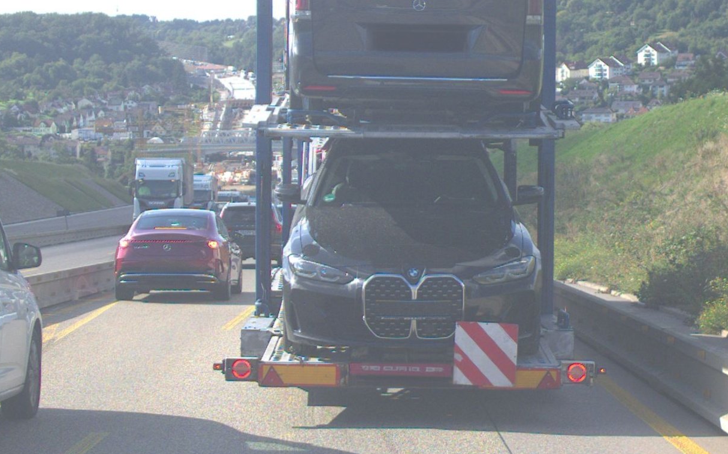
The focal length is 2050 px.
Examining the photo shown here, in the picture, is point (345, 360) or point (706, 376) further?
point (706, 376)

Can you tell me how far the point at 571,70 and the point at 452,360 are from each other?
3.12 meters

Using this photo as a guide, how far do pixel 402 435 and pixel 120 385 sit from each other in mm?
4390

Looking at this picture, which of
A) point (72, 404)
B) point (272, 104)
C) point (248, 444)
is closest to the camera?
point (248, 444)

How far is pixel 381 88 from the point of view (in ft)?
46.8

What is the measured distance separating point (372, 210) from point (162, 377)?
4.17 meters

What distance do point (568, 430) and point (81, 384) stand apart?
5110 mm

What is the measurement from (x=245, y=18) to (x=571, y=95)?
158 inches

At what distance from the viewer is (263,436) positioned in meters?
13.5

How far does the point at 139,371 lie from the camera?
60.8 ft

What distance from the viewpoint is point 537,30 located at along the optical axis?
14.3 meters

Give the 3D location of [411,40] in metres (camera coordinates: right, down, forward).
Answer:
(0.33, -1.29, 14.25)

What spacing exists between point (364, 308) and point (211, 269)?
17963 mm

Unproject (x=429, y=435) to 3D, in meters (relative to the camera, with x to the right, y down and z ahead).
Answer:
(0.43, 1.37, 13.50)

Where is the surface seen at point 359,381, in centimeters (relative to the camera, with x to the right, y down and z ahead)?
(-3, 102, 1359)

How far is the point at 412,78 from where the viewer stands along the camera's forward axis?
1427 centimetres

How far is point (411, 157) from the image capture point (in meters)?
15.6

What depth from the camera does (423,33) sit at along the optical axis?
1429 centimetres

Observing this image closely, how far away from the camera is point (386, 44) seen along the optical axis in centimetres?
1426

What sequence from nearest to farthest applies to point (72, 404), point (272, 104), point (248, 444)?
point (248, 444), point (72, 404), point (272, 104)

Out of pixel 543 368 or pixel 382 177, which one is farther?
pixel 382 177

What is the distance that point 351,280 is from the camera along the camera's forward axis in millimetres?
13996

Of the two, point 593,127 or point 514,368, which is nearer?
point 514,368
